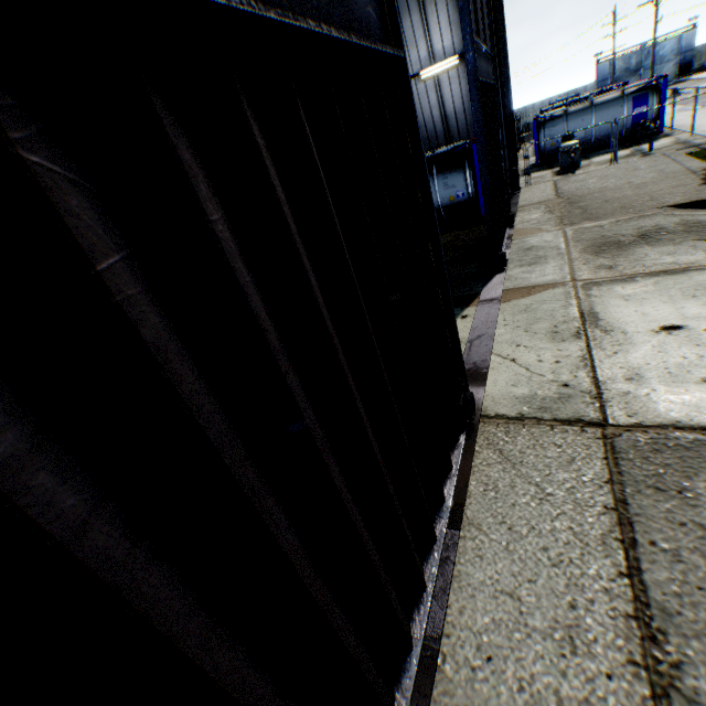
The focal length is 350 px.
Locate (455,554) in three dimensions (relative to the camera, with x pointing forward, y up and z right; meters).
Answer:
(3.56, -2.03, 1.03)

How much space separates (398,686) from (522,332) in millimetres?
5710

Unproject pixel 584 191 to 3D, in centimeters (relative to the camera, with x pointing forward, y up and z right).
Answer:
(1385, 634, 907)

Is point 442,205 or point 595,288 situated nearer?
point 595,288

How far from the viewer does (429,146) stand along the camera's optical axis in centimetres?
1753

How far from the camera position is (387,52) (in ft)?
9.71

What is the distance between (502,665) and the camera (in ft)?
9.11

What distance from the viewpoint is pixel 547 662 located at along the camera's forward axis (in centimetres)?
271

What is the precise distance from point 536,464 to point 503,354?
98.6 inches

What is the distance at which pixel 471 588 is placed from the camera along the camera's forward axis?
330cm

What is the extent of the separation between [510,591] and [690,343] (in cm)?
460

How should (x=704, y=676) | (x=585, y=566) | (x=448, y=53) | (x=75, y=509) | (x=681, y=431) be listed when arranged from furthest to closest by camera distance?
(x=448, y=53) → (x=681, y=431) → (x=585, y=566) → (x=704, y=676) → (x=75, y=509)

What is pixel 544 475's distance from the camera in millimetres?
4047

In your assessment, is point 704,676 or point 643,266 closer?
point 704,676

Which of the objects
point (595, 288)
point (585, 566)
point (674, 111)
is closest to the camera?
point (585, 566)

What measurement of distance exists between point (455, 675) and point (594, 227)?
37.5ft

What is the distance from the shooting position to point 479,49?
8352 mm

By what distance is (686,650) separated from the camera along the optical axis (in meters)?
2.55

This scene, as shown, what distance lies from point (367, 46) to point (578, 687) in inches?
194

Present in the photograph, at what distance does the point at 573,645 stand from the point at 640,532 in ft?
4.10

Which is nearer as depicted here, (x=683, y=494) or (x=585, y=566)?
(x=585, y=566)

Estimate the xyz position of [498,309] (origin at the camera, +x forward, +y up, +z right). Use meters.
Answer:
(7.66, 0.95, 3.15)

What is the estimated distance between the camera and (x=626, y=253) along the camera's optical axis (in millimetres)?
8211
